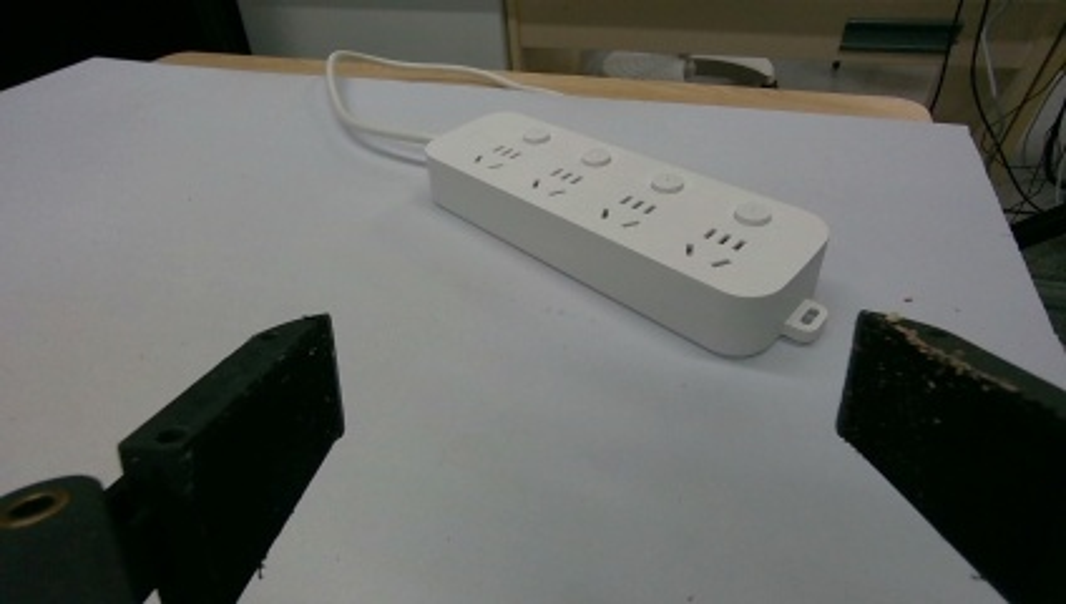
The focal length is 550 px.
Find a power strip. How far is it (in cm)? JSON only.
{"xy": [629, 227], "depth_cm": 23.0}
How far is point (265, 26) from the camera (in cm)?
160.9
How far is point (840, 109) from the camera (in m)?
0.425
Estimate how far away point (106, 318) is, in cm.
25.0
